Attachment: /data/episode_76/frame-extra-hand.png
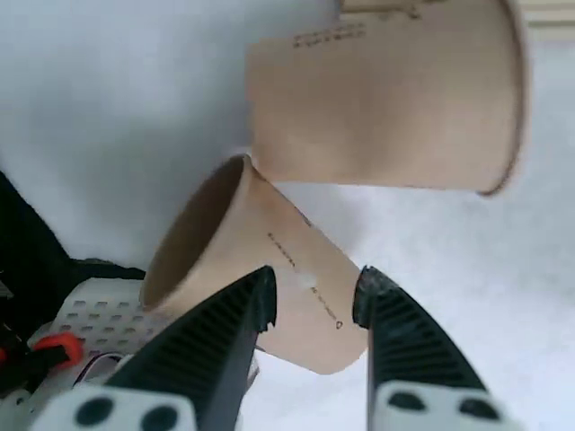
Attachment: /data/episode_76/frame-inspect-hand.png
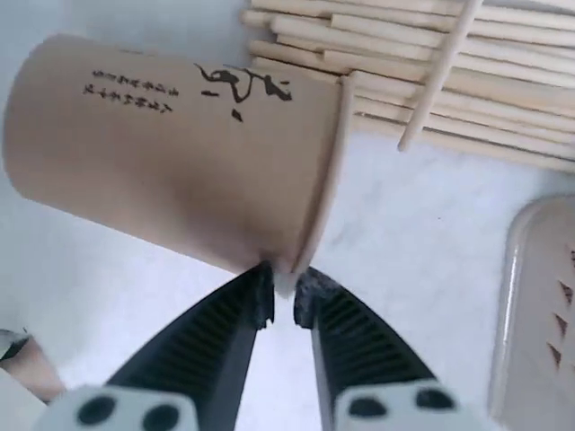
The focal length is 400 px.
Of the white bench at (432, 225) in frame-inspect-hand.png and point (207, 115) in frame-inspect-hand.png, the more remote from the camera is the white bench at (432, 225) in frame-inspect-hand.png.
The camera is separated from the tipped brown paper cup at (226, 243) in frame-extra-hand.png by 0.136m.
